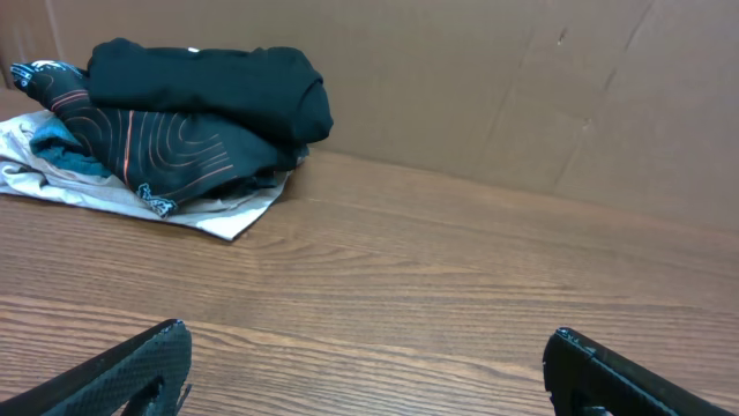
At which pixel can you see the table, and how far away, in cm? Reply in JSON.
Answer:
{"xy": [368, 346], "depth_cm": 30.0}

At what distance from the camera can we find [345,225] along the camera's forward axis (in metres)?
0.441

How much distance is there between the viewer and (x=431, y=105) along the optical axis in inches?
22.85

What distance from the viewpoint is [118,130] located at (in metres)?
0.334

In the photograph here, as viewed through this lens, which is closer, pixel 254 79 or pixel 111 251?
pixel 111 251

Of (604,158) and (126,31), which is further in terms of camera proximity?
(604,158)

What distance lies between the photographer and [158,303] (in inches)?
11.53

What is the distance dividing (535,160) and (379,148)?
0.262m

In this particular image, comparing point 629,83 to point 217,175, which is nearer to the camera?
point 217,175

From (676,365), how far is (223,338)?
1.352ft

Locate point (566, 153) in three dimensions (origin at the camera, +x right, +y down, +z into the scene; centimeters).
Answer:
(32.4, -9.3, 61.8)

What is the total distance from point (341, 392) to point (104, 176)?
0.300 meters

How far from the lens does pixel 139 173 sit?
1.107 ft

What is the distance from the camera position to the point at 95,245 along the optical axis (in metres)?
0.330

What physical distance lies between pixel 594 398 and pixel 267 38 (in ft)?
1.883

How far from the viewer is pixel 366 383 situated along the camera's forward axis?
272 millimetres

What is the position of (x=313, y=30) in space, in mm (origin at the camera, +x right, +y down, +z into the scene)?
(-81, -253, 529)

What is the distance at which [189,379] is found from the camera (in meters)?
0.246
